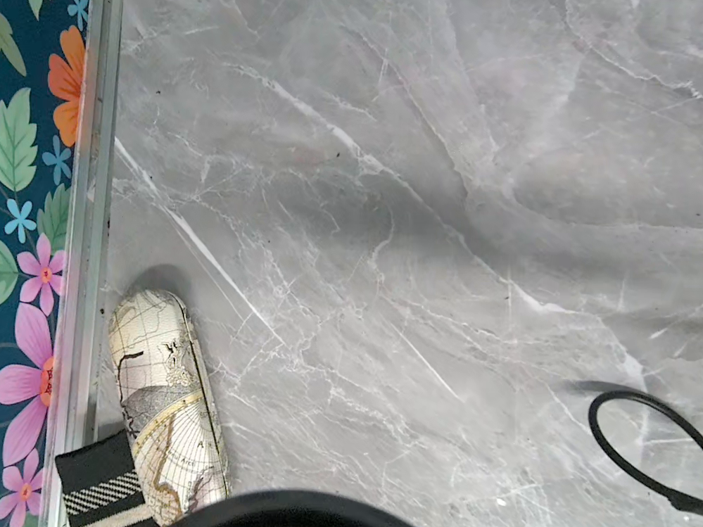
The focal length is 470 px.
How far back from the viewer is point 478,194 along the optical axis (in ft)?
1.123

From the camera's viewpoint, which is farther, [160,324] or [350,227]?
[350,227]

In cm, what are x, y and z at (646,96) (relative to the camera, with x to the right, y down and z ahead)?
(18.8, -9.9, 34.4)

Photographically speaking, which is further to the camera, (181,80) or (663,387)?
(181,80)

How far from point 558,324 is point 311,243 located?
0.174 meters

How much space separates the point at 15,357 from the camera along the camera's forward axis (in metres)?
0.348

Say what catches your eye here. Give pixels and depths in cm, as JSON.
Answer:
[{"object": "map-print case", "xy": [166, 407], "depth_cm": 29.7}]

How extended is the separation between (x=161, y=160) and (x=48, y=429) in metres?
0.239

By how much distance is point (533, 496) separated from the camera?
1.010 ft

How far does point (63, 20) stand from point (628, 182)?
0.453 metres

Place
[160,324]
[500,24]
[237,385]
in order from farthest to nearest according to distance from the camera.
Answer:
[500,24]
[237,385]
[160,324]

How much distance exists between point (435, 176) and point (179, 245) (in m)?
0.195

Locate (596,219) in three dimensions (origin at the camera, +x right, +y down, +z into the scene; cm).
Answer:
(15.7, -2.5, 33.4)

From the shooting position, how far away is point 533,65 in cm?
35.4

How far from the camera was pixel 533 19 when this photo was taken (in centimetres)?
35.9

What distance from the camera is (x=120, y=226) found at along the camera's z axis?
0.362m

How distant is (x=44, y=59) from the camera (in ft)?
1.251

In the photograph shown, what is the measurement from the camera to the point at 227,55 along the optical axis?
37.6 centimetres
